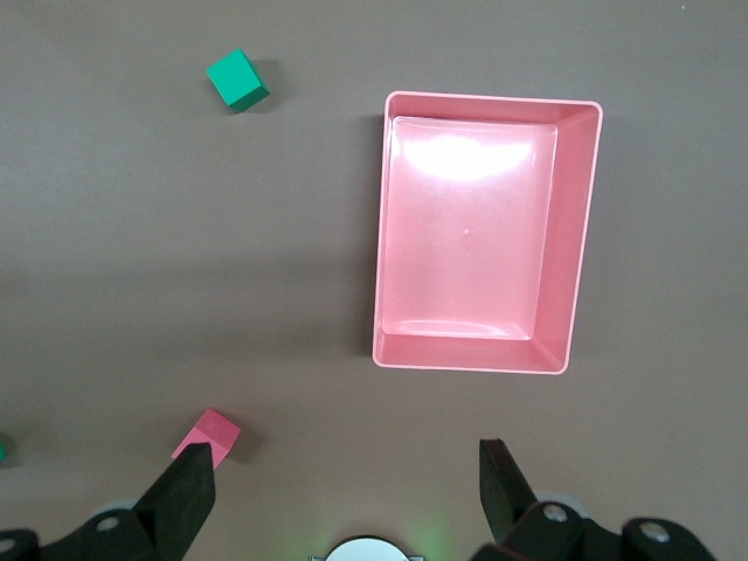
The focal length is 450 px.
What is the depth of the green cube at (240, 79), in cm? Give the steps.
Actual span: about 5.1 cm
Opposite edges: (219, 93), (255, 71)
Span in the image = sqrt((255 - 219)^2 + (93 - 71)^2) = 42 px
Distance = focal length * actual span / span in the image = 450 * 5.1 / 42 = 54.6 cm
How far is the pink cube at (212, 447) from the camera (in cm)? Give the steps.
Actual span: about 5.7 cm
Opposite edges: (191, 431), (224, 457)
Span in the image = sqrt((224 - 191)^2 + (457 - 431)^2) = 42 px
Distance = focal length * actual span / span in the image = 450 * 5.7 / 42 = 61.1 cm
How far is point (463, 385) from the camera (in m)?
0.67
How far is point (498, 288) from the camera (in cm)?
63.7
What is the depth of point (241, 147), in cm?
60.3
